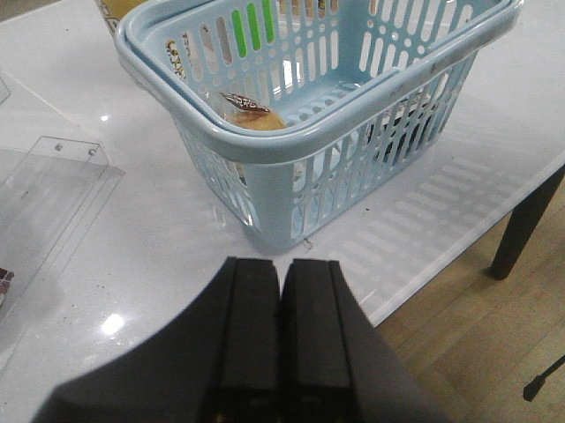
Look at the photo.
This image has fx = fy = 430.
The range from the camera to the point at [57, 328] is 393 mm.
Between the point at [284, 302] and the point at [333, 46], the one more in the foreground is the point at [284, 302].
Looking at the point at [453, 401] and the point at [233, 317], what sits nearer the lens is the point at [233, 317].
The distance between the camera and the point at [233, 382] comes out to 70 mm.
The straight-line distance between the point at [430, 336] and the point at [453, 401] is 168 mm.
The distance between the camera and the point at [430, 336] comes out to 1198 mm.
